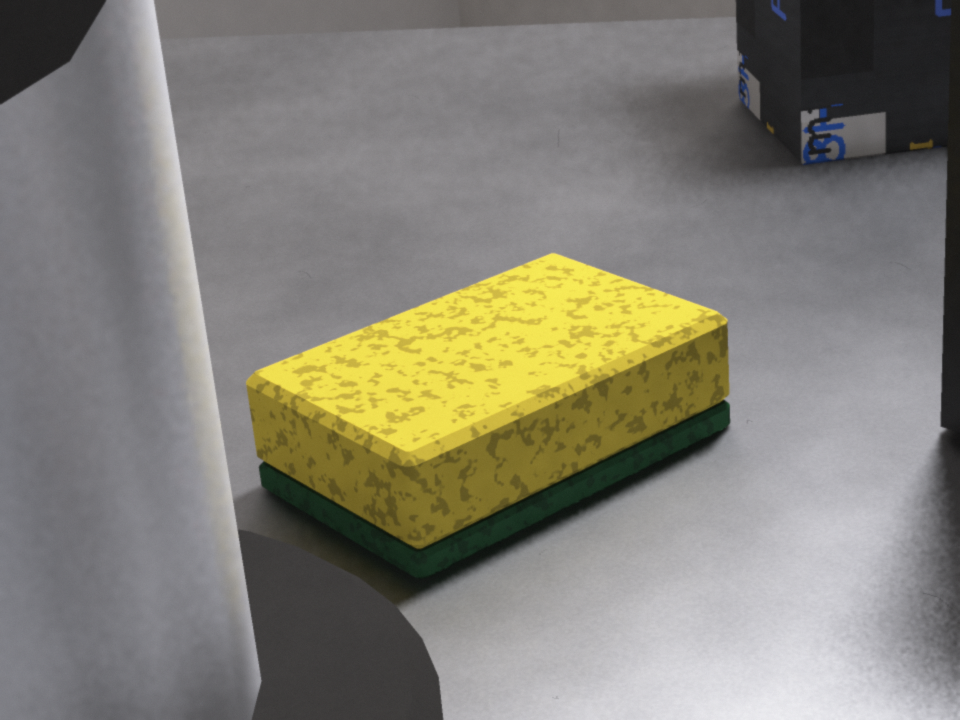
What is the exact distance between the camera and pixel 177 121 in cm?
63.5

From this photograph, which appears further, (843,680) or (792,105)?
(792,105)

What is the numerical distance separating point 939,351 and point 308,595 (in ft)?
0.640

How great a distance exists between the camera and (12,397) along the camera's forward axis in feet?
0.681

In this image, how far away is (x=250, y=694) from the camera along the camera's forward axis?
0.259 m

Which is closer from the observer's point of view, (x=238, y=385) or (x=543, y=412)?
(x=543, y=412)

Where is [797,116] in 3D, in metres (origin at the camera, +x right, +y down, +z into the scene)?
(0.092, -0.071, 0.541)

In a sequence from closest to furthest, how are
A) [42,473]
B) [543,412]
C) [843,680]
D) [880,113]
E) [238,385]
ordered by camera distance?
[42,473]
[843,680]
[543,412]
[238,385]
[880,113]

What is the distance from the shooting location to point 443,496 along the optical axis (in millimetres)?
350

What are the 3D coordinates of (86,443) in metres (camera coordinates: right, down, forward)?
(-0.045, 0.010, 0.215)

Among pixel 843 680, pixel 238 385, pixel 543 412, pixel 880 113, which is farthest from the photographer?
pixel 880 113

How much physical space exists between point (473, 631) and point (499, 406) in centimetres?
4.6

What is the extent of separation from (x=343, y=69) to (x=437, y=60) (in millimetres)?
34

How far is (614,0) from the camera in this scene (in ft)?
11.618

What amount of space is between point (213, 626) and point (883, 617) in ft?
0.455

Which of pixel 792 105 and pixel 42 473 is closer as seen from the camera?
pixel 42 473

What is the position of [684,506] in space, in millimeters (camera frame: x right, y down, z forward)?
(41, 29, 371)

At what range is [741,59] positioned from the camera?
595mm

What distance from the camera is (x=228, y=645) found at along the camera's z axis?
246 millimetres

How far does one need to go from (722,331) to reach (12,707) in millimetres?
205

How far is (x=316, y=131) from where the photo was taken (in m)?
0.612

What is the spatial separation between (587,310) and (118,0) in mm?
200

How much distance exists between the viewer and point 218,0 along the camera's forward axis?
3312 mm
